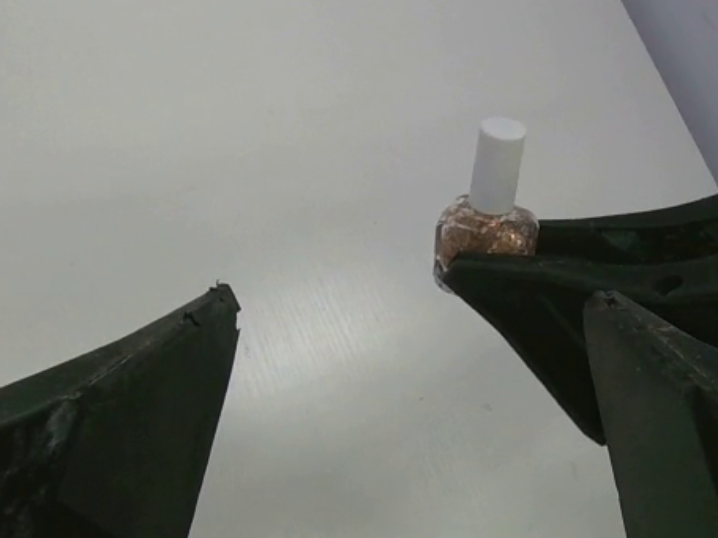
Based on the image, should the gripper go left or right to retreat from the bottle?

left

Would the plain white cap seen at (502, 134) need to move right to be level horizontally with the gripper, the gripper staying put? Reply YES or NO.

NO

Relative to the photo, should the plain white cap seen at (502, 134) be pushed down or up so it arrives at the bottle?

down

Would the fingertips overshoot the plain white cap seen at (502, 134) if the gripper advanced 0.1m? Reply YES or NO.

YES

